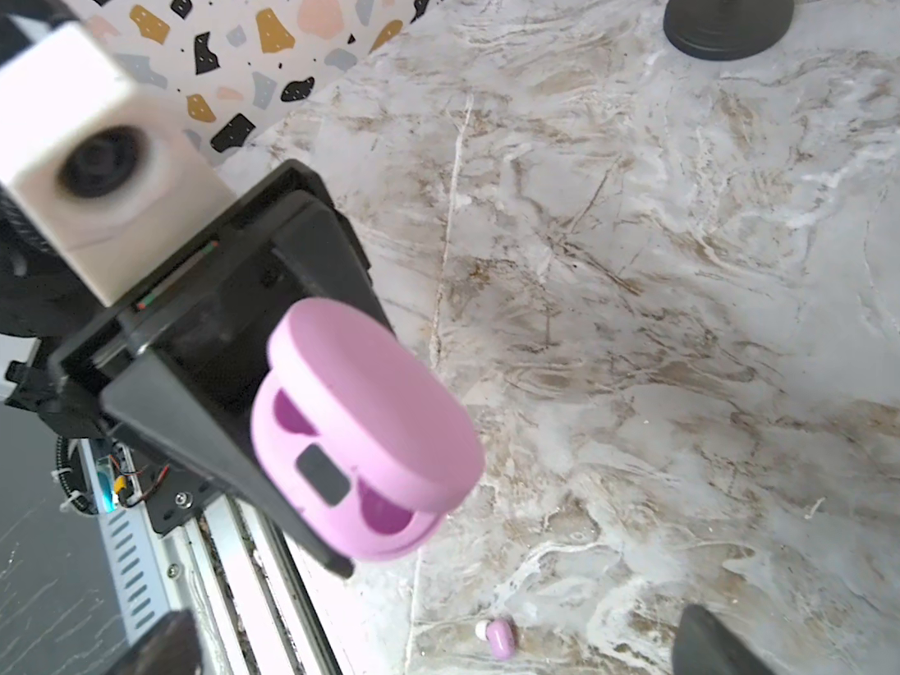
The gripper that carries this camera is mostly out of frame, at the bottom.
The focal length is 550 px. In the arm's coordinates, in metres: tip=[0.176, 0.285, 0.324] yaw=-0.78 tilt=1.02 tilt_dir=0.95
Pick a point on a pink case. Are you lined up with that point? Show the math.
Pink case: at (351, 400)
Going straight down, the gripper lands at: (557, 667)
Error right in the image ≈ -0.021 m
Error up in the image ≈ 0.044 m
Image right, in the arm's axes = (cos(yaw), sin(yaw)) = (cos(-0.78), sin(-0.78)) = (0.711, -0.703)
Image up, in the arm's axes = (-sin(yaw), cos(yaw)) = (0.703, 0.711)
Move = error right × image right + error up × image up = -0.021 × (0.711, -0.703) + 0.044 × (0.703, 0.711) = (0.016, 0.046) m
Goal = tip + move = (0.176, 0.285) + (0.016, 0.046) = (0.192, 0.331) m
Length of the move = √(0.016² + 0.046²) = 0.049 m
Lined up (within 0.02 m)? 0.049 ≥ 0.02, so no
